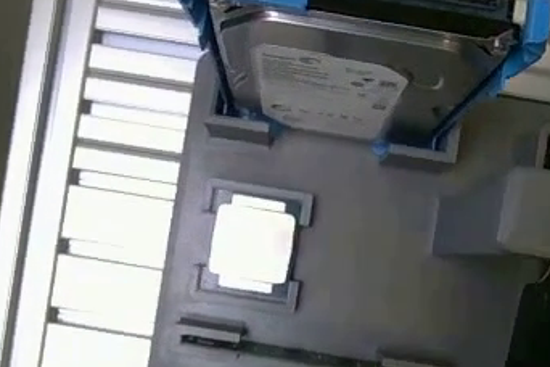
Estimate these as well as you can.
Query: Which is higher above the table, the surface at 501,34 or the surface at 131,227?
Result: the surface at 501,34
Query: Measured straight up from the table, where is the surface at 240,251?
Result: 22 mm
